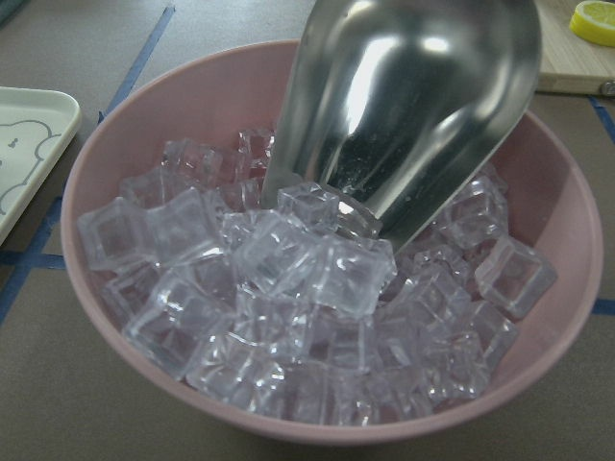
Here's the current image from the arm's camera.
how far the surface at 243,445 from the surface at 69,25
Answer: 429 millimetres
how far the surface at 351,309 from the surface at 14,117
Answer: 319 millimetres
how far the surface at 371,90 from the surface at 476,187
Answer: 74 millimetres
What distance separates the surface at 69,25 from the camera?
Answer: 433 millimetres
Range to the surface at 351,309?
Answer: 155 millimetres
How far does the camera sit from the surface at 243,445?
Answer: 200 millimetres
